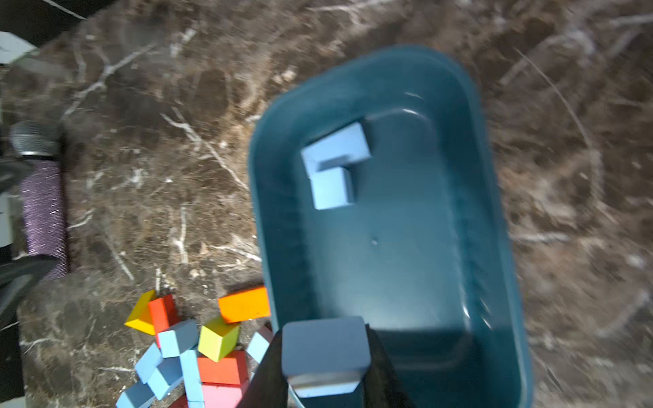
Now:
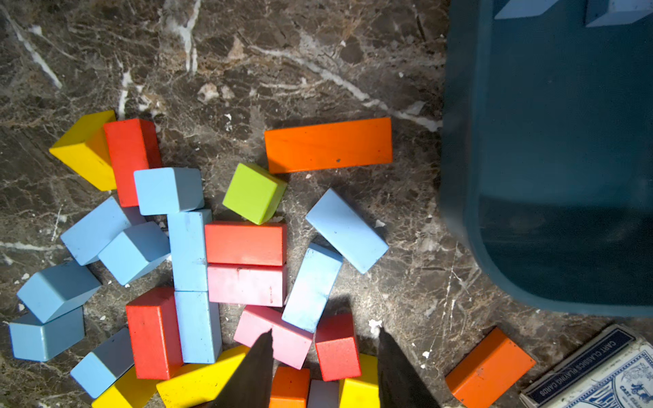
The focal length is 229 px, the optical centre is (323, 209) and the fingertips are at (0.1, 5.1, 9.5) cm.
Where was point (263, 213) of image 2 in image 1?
[218, 356]
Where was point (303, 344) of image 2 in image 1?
out of view
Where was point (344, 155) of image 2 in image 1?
[260, 310]
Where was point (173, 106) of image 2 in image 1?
[179, 283]
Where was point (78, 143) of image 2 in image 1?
[136, 319]
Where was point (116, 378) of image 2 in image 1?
out of view
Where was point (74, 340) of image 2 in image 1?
out of view
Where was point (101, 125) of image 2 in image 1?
[147, 303]
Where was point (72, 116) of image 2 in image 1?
[138, 294]
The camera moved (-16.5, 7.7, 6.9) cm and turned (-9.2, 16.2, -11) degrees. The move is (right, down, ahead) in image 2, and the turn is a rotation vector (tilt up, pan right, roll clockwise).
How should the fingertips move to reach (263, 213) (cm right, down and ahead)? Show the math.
In image 1: (218, 356)
Lens distortion: small
Without the rotation = (218, 356) rotated by (9.2, -16.2, 11) degrees = (112, 302)
Disparity in x = 112 - 263 = -151 px
Pixels from centre = 112 - 323 = -211 px
Depth = (focal length × move right - pixels from centre × move ahead) / disparity = (229 × (-16.5) - (-211) × 6.9) / (-151) = (-3778.5 - (-1455.9)) / (-151) = -2322.6 / (-151) = 15.4 cm
Right of the camera = (x - centre x) × depth / focal length = (263 - 323) × 15.4 / 229 = -4.0 cm
Down from the camera = (y - centre y) × depth / focal length = (213 - 209) × 15.4 / 229 = 0.3 cm
From the fingertips = (right, down, depth) - fingertips = (-4.0, 0.3, 15.4) - (0.1, 5.1, 9.5) = (-4.1, -4.8, 5.9) cm
If I closed now, would that point be between the fingertips? no
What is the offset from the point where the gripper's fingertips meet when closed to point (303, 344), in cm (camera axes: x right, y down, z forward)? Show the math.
In image 1: out of view, so can't triangulate
Depth ≈ 18.3 cm
Right of the camera ≈ -1.6 cm
Down from the camera ≈ 10.1 cm
From the fingertips = (right, down, depth) - fingertips = (-1.6, 10.1, 18.3) - (0.1, 5.1, 9.5) = (-1.7, 5.0, 8.8) cm
If I closed now, would that point be between the fingertips? no
